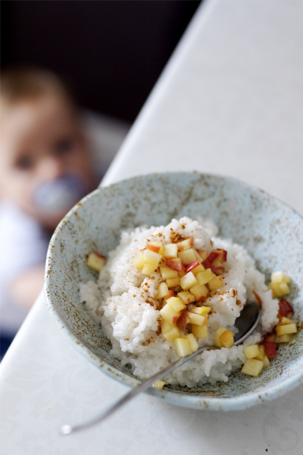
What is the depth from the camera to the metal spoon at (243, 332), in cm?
31.5
